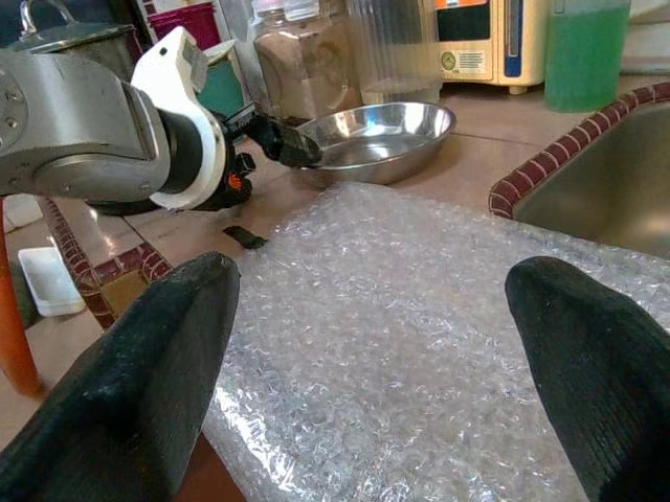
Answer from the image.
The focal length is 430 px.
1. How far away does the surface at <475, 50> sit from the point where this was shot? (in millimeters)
439 mm.
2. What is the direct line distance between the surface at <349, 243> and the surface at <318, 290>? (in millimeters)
43 mm.
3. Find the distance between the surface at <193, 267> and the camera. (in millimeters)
87 mm.
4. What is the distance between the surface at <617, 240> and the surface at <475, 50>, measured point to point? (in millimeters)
245 mm.
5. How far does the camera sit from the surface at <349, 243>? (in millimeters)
253 mm.
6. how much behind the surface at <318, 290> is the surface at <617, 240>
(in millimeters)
201 mm.
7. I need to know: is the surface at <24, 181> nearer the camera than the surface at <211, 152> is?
Yep.
